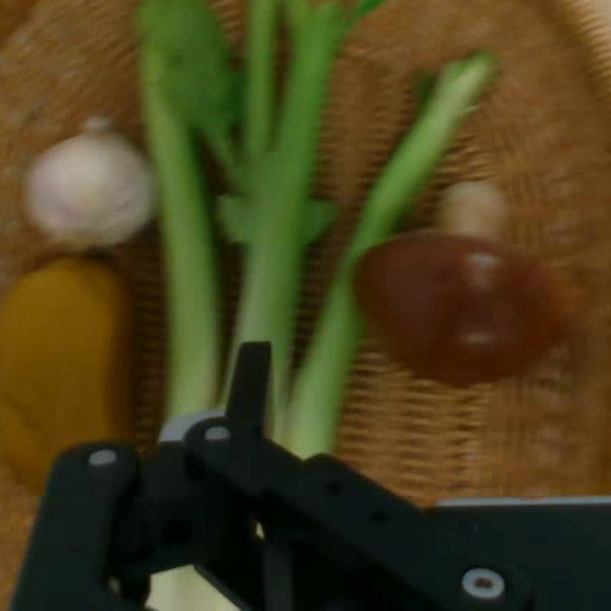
Which side of the frame should the arm head for if it wants to avoid the yellow-brown potato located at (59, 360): left or right? -> right
Is the right half of the image free of the white garlic bulb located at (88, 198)? -> yes
Scanning the photo from top to bottom, do you reach the yellow-brown potato before the white garlic bulb? -> no
Would a gripper entering from the left border of the photo reach the yellow-brown potato sooner than one entering from the right border? -> yes
Is a rightward sweep from the image centre the one that risks meeting the white garlic bulb? -> no
